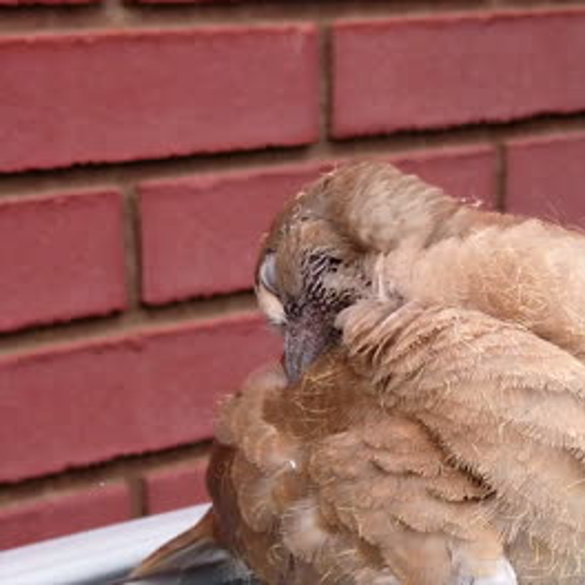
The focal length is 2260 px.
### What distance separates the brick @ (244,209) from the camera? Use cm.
125.3 centimeters.

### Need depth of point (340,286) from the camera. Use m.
0.913 meters.

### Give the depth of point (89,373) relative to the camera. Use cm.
120.9 centimeters.

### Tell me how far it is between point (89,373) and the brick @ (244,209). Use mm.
126 millimeters.

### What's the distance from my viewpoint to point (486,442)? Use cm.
84.6 centimeters.

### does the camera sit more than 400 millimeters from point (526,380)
Yes.

